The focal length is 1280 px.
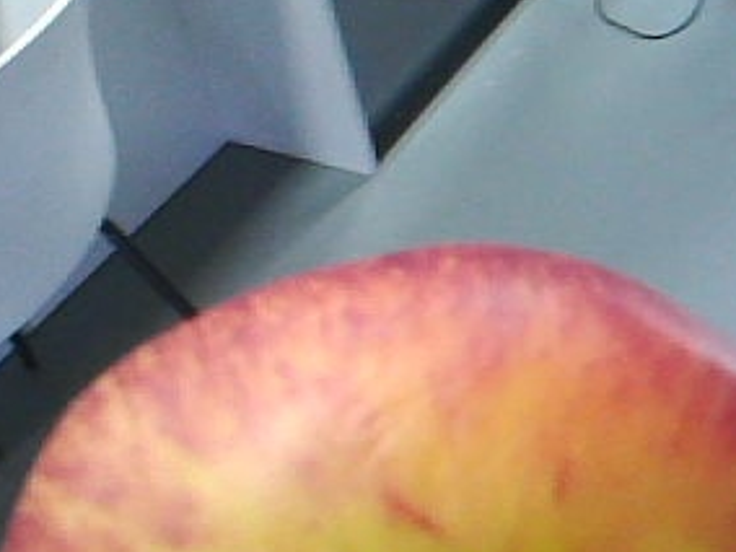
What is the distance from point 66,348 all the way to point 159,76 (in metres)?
0.466

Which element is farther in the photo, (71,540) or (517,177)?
(517,177)

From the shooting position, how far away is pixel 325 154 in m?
2.164

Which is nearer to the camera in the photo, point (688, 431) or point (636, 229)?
point (688, 431)

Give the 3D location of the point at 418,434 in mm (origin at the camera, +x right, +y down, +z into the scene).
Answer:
(3, 10, 84)

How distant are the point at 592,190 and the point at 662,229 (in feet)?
0.478

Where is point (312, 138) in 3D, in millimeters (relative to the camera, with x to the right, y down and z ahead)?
(-94, -231, 2152)

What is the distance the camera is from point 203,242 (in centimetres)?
209.8

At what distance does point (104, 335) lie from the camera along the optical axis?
77.67 inches

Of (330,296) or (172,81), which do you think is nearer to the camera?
(330,296)

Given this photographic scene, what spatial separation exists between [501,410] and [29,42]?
107.6cm

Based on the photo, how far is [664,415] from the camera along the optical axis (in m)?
0.085

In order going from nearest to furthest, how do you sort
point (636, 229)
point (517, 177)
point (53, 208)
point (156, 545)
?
1. point (156, 545)
2. point (53, 208)
3. point (636, 229)
4. point (517, 177)

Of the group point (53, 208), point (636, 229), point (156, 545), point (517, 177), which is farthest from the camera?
point (517, 177)

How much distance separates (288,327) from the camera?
0.299 feet

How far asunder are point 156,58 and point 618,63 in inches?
30.92

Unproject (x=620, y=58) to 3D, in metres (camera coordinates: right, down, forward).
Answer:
(0.443, -0.383, 2.203)

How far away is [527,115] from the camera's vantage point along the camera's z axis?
2.148 m

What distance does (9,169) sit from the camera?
117.8 centimetres

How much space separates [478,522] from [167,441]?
0.070 feet

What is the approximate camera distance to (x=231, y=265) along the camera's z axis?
2.037 metres

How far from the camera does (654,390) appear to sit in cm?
8.6
